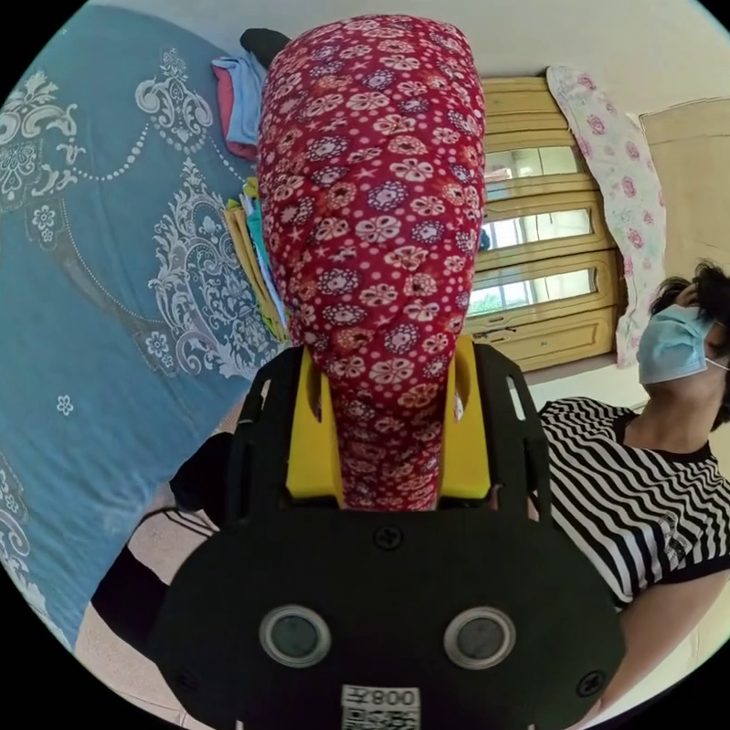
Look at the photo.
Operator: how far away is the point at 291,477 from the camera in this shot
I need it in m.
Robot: 0.070
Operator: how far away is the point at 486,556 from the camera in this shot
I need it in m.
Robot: 0.043
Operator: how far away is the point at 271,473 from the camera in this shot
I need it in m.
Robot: 0.070
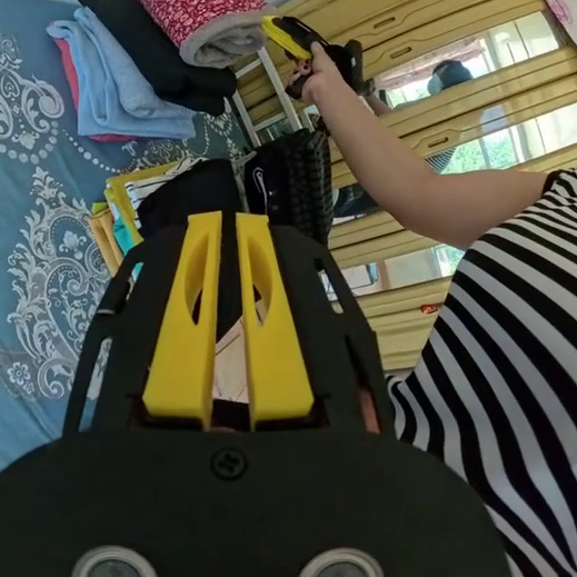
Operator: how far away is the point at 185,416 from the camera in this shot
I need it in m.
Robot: 0.065
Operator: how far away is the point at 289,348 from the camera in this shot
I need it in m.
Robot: 0.080
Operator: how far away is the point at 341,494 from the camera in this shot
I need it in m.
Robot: 0.052
